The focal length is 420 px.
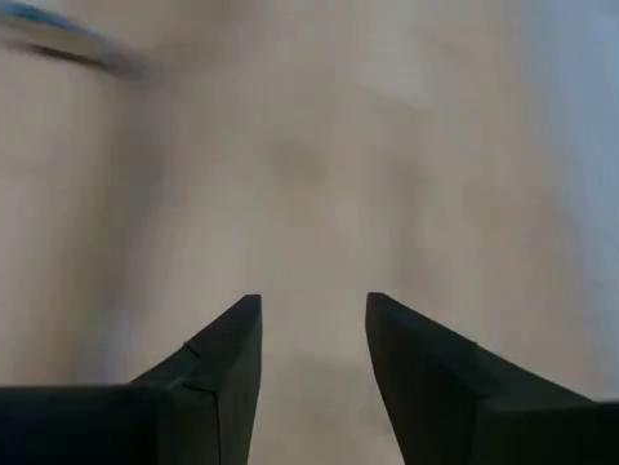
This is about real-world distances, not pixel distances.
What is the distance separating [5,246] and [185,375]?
0.605ft

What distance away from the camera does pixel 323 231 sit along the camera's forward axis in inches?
8.97

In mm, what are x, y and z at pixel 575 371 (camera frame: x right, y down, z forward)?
(136, 71, 224)

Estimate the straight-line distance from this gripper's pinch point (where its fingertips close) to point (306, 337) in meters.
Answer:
0.100

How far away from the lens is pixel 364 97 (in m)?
0.270

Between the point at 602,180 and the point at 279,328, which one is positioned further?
the point at 602,180

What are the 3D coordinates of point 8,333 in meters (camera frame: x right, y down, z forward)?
(-0.136, 0.046, 0.177)

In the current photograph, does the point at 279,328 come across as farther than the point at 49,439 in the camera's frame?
Yes

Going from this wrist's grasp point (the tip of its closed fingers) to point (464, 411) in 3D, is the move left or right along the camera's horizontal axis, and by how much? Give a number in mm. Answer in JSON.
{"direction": "right", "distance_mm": 22}

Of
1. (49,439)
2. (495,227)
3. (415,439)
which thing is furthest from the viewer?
(495,227)

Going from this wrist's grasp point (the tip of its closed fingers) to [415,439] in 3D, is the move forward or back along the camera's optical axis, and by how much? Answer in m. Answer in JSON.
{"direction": "back", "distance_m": 0.029}

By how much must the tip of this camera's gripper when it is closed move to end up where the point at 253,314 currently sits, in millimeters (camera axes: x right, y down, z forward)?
(-14, -2, -20)

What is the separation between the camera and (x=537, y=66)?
1.018ft

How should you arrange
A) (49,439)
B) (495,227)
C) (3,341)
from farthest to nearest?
(495,227), (3,341), (49,439)

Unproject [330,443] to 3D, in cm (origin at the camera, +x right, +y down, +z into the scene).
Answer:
(0.9, 9.5, 18.7)

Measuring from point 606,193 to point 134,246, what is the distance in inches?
11.20

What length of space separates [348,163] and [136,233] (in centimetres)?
12.6

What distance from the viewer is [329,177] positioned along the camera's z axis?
0.242m

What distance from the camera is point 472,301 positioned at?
0.751ft

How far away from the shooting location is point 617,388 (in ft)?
0.735

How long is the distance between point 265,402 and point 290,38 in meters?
0.226

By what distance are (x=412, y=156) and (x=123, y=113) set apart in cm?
17.2

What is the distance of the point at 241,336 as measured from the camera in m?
0.076

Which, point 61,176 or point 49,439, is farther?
point 61,176

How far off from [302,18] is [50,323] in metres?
0.245

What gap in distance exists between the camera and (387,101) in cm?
27.3

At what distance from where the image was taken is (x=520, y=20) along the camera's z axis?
32.5 centimetres
